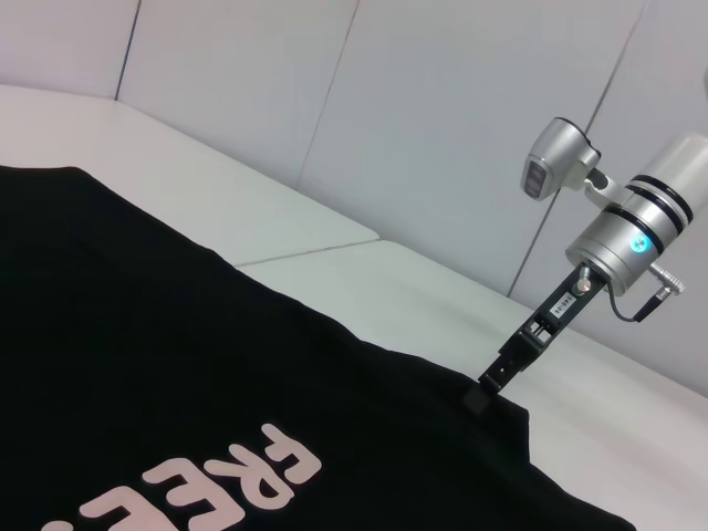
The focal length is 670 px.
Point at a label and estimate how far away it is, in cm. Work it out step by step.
Pixel: (566, 301)
Edges: (553, 314), (572, 295)
Size in the image = √((572 - 553)² + (314 - 295)²) = 27 px
Actual size ≈ 2.0 cm
Depth = focal length × actual size / size in the image = 670 × 2.0 / 27 = 49.6 cm
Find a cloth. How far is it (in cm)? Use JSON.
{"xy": [178, 397], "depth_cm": 41.9}
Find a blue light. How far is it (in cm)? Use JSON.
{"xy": [639, 243], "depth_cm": 50.5}
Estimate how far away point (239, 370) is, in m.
0.472
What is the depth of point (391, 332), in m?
0.647
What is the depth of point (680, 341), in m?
0.810
